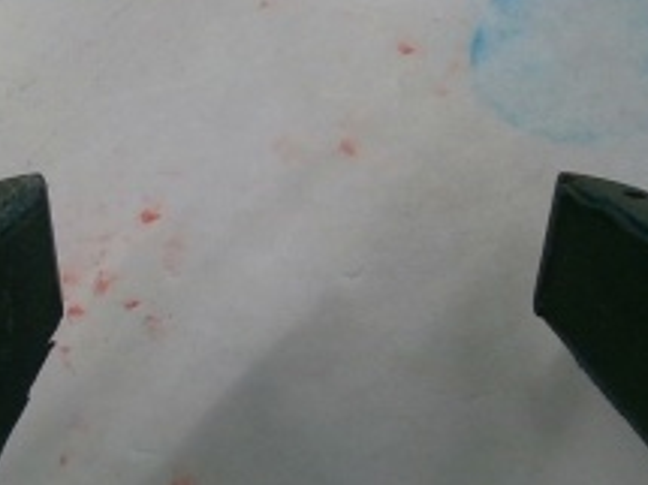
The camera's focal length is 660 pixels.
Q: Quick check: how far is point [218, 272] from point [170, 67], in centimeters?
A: 6.2 cm
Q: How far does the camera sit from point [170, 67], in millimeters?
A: 164 mm
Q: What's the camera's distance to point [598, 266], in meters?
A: 0.088 m
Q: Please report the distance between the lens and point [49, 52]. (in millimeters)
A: 177 mm
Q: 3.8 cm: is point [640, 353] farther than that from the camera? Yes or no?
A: yes
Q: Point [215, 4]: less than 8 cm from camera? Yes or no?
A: no
